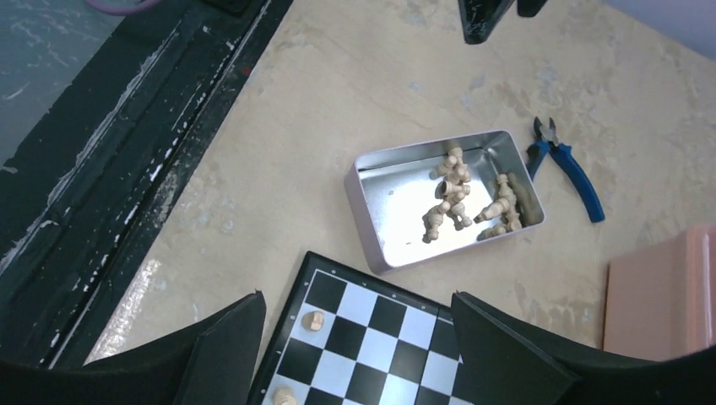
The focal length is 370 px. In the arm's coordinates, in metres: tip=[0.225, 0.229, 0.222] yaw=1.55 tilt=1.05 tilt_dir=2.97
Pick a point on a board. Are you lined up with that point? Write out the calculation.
Board: at (379, 359)
Spot straight below the gripper: (303, 308)
Offset right in the picture ≈ 0.071 m
Offset up in the picture ≈ -0.046 m
Picture right, in the arm's axes = (cos(yaw), sin(yaw)) = (cos(1.55), sin(1.55)) = (0.021, 1.000)
Picture up, in the arm's axes = (-sin(yaw), cos(yaw)) = (-1.000, 0.021)
Move = offset right · picture right + offset up · picture up = 0.071 · (0.021, 1.000) + (-0.046) · (-1.000, 0.021) = (0.047, 0.070) m
New position = tip + move = (0.225, 0.229) + (0.047, 0.070) = (0.272, 0.299) m
Length of the move = √(0.047² + 0.070²) = 0.084 m
Lined up (within 0.02 m)? 0.084 ≥ 0.02, so no
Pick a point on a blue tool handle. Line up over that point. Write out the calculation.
Blue tool handle: at (560, 152)
Spot straight below the gripper: (303, 308)
Offset right in the picture ≈ 0.320 m
Offset up in the picture ≈ 0.194 m
Picture right, in the arm's axes = (cos(yaw), sin(yaw)) = (cos(1.55), sin(1.55)) = (0.021, 1.000)
Picture up, in the arm's axes = (-sin(yaw), cos(yaw)) = (-1.000, 0.021)
Move = offset right · picture right + offset up · picture up = 0.320 · (0.021, 1.000) + 0.194 · (-1.000, 0.021) = (-0.187, 0.324) m
New position = tip + move = (0.225, 0.229) + (-0.187, 0.324) = (0.038, 0.553) m
Length of the move = √((-0.187)² + 0.324²) = 0.374 m
Lined up before moving (within 0.02 m)? 0.374 ≥ 0.02, so no
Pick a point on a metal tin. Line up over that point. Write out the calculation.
Metal tin: at (391, 187)
Spot straight below the gripper: (303, 308)
Offset right in the picture ≈ 0.093 m
Offset up in the picture ≈ 0.130 m
Picture right, in the arm's axes = (cos(yaw), sin(yaw)) = (cos(1.55), sin(1.55)) = (0.021, 1.000)
Picture up, in the arm's axes = (-sin(yaw), cos(yaw)) = (-1.000, 0.021)
Move = offset right · picture right + offset up · picture up = 0.093 · (0.021, 1.000) + 0.130 · (-1.000, 0.021) = (-0.128, 0.096) m
New position = tip + move = (0.225, 0.229) + (-0.128, 0.096) = (0.097, 0.325) m
Length of the move = √((-0.128)² + 0.096²) = 0.160 m
Lined up before moving (within 0.02 m)? 0.160 ≥ 0.02, so no
